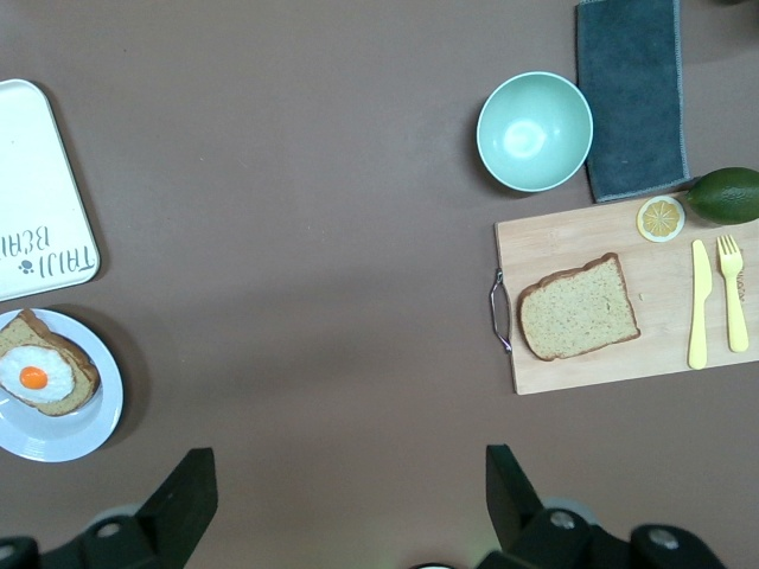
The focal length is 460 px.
Moving the blue bowl at (536, 119) over to the round white plate at (32, 435) requires a horizontal shift in the frame to the left.
In this photo, the way the egg-topped bread slice must go, left or right, to reach the blue bowl at (536, 119) is right.
For the cutting board at (541, 245) to get to the round white plate at (32, 435), it must be dragged across the image to the left.
In this shot, the vertical image direction of the blue bowl at (536, 119) with respect to the round white plate at (32, 435) is up.
Sliding the round white plate at (32, 435) over to the cutting board at (541, 245) would move it in the image in this vertical direction: up.
Along the image's vertical axis, the cutting board at (541, 245) is displaced from the egg-topped bread slice in this direction: up.
